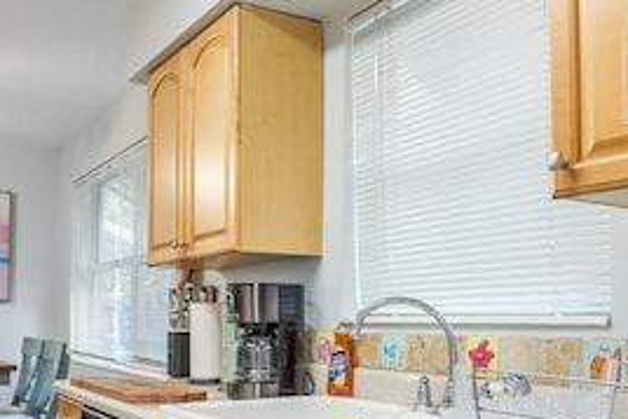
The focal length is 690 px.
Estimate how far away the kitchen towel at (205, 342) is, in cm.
263.7
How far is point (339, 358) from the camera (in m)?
2.09
